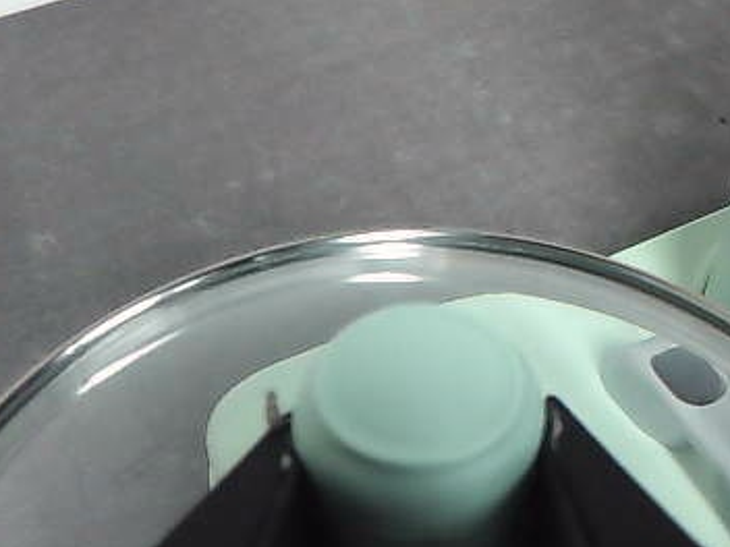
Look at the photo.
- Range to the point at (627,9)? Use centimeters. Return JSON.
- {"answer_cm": 58.1}
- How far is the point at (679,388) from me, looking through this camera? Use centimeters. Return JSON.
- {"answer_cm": 16.9}
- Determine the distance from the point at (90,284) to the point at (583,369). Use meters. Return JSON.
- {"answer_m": 0.353}
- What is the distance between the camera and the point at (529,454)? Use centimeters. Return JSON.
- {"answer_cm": 10.2}
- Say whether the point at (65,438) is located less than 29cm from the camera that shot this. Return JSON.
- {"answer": true}
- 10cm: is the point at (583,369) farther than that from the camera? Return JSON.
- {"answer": true}
